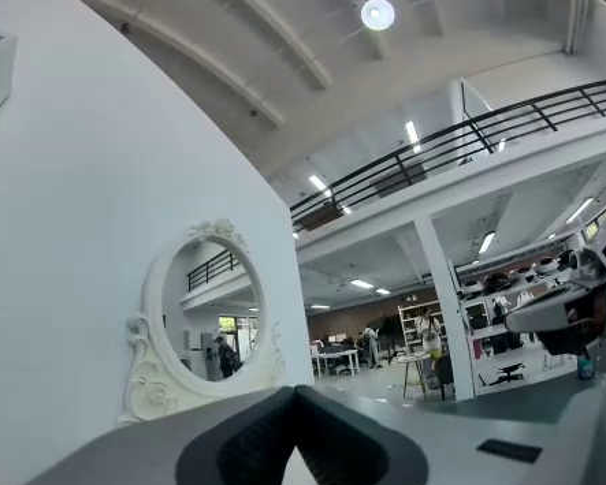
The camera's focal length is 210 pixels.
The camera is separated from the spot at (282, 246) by 1.30 m.
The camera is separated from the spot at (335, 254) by 3.67 m.
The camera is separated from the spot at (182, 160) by 0.88 m.
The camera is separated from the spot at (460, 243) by 3.95 m.
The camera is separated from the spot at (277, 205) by 1.45 m.
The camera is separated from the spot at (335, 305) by 6.60 m.
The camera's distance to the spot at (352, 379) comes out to 4.64 m.
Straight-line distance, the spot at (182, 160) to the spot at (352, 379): 5.80 m.
